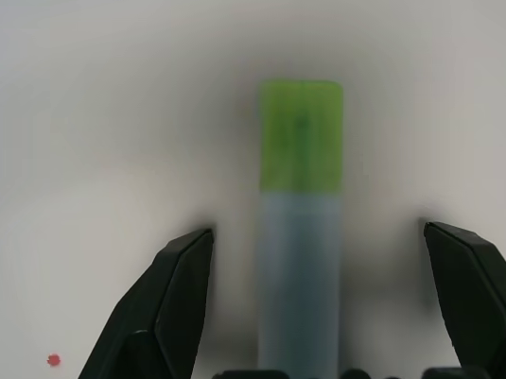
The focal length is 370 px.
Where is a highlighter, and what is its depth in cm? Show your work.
Location: (300, 234)
Edge pixels: (258, 232), (341, 234)
Size in pixels = √((341 - 258)² + (234 - 232)²) = 83 px
True size ≈ 2.8 cm
Distance = focal length × true size / size in pixels = 370 × 2.8 / 83 = 12.5 cm
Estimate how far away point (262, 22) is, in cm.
12.6
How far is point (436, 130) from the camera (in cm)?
12.3
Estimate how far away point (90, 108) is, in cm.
12.8
